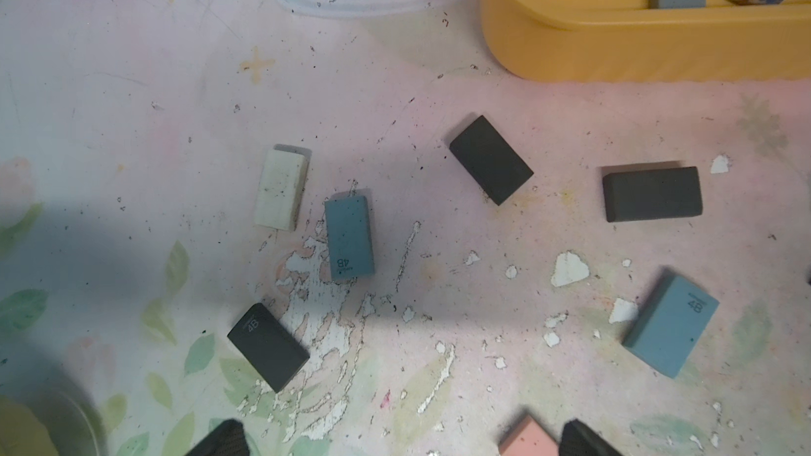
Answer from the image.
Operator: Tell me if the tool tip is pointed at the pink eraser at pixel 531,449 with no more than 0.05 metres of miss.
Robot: no
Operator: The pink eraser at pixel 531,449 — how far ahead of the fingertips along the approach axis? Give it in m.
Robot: 0.043
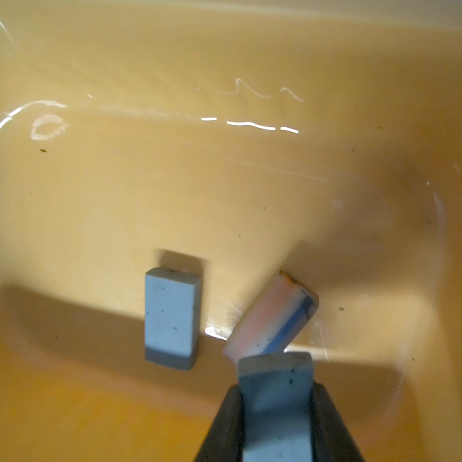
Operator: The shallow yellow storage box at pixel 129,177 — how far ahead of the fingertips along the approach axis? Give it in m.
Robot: 0.065
